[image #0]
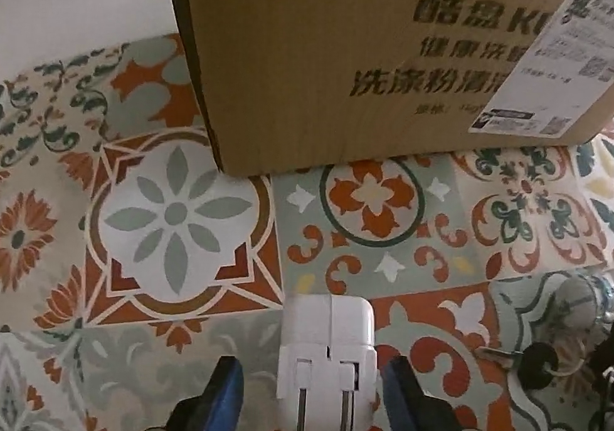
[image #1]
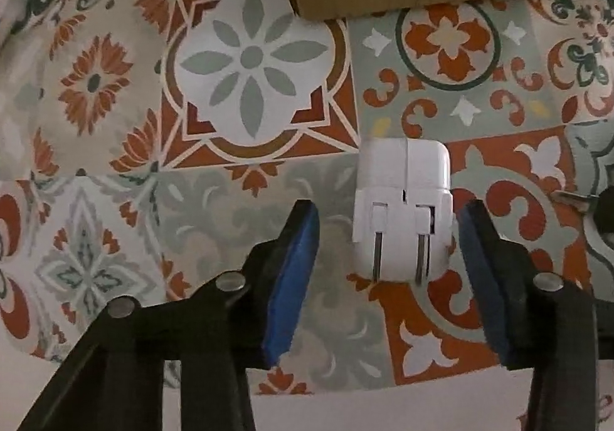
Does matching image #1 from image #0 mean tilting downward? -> yes
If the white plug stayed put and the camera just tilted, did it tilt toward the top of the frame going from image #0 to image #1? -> no
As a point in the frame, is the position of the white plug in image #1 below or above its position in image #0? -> above
